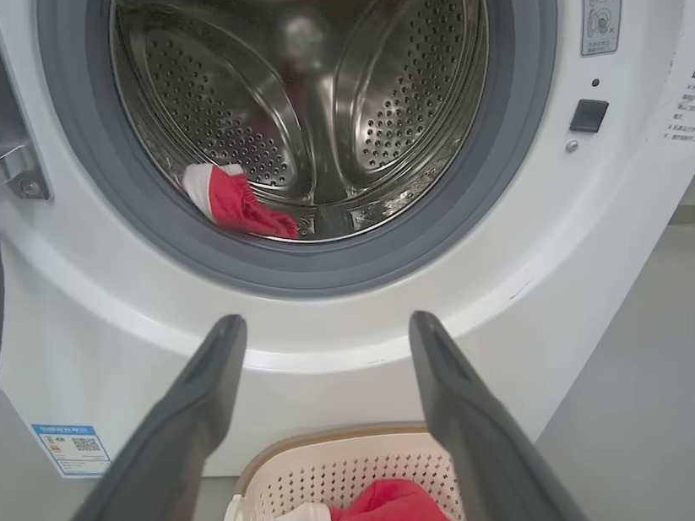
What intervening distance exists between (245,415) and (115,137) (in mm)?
289

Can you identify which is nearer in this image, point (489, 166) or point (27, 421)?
point (489, 166)

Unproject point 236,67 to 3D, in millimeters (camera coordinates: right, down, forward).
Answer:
(-157, -272, 586)

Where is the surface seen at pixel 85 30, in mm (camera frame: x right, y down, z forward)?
(-158, -140, 244)

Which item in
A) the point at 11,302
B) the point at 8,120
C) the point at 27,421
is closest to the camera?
the point at 8,120

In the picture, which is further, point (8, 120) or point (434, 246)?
point (434, 246)

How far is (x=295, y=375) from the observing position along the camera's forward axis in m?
0.39

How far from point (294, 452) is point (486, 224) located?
0.29m

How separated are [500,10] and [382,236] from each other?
186mm

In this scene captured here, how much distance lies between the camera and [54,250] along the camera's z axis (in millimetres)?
314

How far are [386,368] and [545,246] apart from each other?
0.18 m

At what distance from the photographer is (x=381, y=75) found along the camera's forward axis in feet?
1.94

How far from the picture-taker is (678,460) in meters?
0.59

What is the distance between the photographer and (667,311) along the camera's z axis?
90.4 centimetres

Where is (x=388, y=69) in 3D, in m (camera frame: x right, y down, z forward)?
(0.057, -0.265, 0.589)

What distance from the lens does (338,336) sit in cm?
39.0

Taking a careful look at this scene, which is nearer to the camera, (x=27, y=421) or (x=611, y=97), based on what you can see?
(x=611, y=97)

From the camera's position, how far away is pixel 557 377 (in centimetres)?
43.1

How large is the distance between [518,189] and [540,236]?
0.155 ft

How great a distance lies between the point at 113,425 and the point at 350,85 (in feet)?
1.72

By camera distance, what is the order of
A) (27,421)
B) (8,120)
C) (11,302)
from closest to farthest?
(8,120) → (11,302) → (27,421)

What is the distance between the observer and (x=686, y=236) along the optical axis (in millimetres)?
1218

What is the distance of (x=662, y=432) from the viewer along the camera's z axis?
2.080 ft
